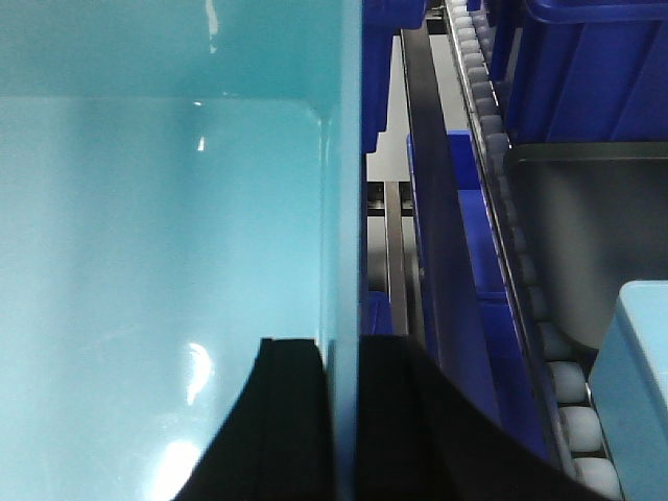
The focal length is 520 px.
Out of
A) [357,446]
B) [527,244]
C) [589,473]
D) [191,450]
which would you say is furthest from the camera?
[527,244]

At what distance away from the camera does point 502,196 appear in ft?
1.630

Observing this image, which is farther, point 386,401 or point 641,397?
point 641,397

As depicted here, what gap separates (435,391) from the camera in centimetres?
9.1

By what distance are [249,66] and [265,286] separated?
0.289 feet

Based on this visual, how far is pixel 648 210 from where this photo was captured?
18.60 inches

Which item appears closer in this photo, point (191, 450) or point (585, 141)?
point (191, 450)

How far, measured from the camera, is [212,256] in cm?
18.8

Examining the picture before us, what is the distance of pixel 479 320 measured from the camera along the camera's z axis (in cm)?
40.6

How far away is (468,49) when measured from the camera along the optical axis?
0.750m

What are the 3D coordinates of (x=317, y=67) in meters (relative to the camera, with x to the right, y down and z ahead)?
(-0.008, -0.077, 0.241)

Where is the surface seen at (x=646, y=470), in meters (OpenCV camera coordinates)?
(0.181, 0.138, 0.306)

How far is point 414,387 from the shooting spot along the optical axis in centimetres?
9.2

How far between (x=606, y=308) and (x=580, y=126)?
0.204 metres

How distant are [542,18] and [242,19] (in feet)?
1.067

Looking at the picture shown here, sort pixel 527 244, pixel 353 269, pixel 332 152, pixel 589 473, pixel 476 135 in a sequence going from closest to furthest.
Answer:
pixel 353 269 → pixel 332 152 → pixel 589 473 → pixel 527 244 → pixel 476 135

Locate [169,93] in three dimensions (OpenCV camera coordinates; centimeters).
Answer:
(-6.6, -5.6, 20.6)

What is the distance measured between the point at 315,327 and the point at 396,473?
158mm

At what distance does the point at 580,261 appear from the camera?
44.2 centimetres

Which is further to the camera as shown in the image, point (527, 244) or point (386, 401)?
point (527, 244)

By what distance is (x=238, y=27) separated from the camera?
8.74 inches

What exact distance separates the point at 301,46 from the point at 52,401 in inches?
6.66

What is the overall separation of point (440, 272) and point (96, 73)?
31.2 cm
